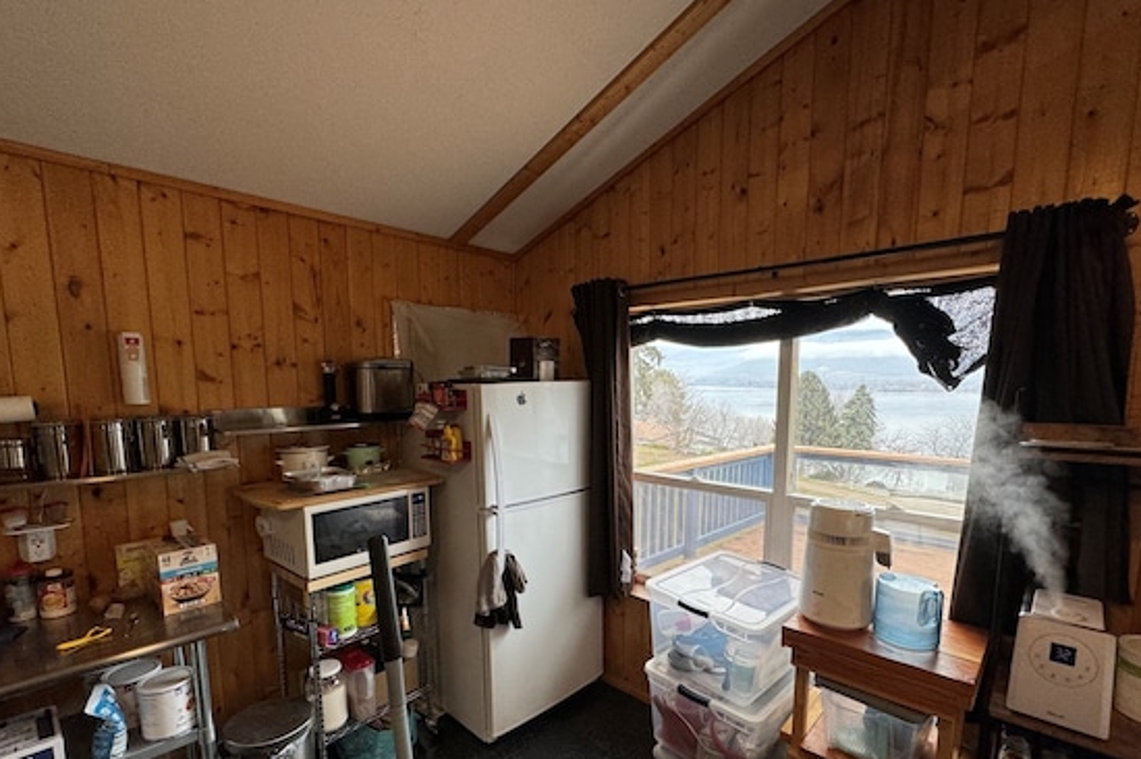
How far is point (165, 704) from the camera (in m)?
1.681
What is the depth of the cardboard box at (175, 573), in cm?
186.2
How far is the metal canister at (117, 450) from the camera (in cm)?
172.7
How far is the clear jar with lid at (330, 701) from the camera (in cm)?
207.6
